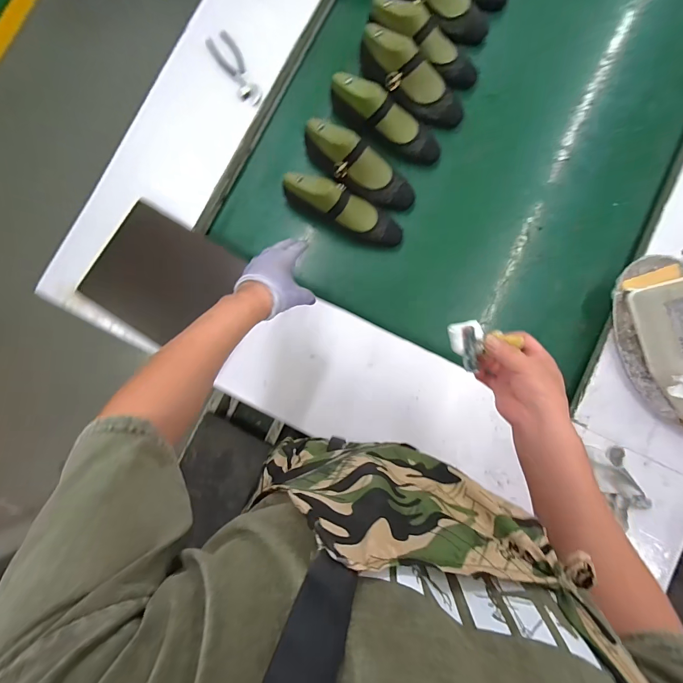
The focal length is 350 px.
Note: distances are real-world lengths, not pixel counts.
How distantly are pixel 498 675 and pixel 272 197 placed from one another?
0.839 m

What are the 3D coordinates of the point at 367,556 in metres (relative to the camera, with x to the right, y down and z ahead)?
(0.016, 0.130, 0.211)

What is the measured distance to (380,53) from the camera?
731 mm

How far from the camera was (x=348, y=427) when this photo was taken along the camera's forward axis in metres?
0.682

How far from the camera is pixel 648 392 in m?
0.629

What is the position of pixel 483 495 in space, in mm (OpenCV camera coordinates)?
(133, 144, 325)

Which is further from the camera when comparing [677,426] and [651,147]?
[651,147]

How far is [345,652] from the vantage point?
0.163 metres

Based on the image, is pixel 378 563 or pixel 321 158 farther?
pixel 321 158

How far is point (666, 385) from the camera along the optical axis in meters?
0.611

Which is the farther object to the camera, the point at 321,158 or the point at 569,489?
the point at 321,158

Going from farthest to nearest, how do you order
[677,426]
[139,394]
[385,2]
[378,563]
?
[385,2], [677,426], [139,394], [378,563]

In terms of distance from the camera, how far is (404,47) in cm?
71.7

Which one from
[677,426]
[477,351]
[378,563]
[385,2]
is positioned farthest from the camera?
[385,2]

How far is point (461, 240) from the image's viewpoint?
80.0 centimetres

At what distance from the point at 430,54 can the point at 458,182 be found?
0.274m

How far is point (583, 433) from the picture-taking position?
0.637 metres

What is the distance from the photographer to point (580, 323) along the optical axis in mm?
693

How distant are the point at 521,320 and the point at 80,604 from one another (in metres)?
0.778

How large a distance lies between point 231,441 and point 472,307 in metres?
0.854

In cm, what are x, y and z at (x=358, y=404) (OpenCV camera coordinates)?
(3.3, 12.5, 68.6)

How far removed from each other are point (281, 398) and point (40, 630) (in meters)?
0.513

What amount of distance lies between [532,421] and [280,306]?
36.5cm
